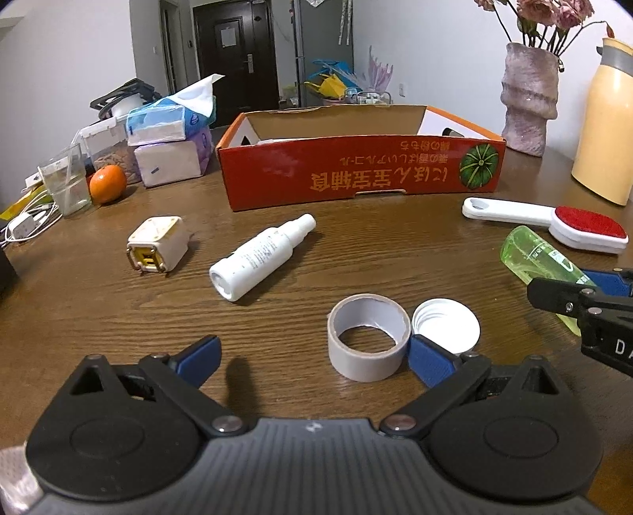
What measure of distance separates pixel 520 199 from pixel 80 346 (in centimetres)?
49.4

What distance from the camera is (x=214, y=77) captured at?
0.372m

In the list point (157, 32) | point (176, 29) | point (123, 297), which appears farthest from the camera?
point (176, 29)

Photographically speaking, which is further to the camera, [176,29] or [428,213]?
[176,29]

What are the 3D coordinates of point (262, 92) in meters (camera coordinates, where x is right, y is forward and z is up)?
(-0.827, 4.008, 2.676)

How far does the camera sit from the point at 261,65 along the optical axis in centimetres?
373.4

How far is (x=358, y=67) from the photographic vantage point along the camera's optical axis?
91.60 inches

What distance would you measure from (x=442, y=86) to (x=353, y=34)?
1.762m

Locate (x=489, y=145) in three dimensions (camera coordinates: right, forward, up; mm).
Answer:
(202, 280, 138)

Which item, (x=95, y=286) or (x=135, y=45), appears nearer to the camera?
(x=95, y=286)

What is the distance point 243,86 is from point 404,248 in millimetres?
4717

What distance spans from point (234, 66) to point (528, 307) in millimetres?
4824

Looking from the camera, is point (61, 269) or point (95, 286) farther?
point (61, 269)

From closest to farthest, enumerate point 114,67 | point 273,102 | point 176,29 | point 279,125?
point 279,125 < point 114,67 < point 176,29 < point 273,102

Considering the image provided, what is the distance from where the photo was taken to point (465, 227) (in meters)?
0.261

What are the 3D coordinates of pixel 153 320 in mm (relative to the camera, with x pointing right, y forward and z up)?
(-117, 190, -41)

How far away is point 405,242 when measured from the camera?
0.246m

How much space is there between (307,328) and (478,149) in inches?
10.85

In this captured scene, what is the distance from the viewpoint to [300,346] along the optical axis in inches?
6.74

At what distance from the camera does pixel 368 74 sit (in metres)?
2.134

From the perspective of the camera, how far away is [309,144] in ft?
0.870

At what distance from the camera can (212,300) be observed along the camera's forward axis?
20.5 centimetres

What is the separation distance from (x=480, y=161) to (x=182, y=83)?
4.064m
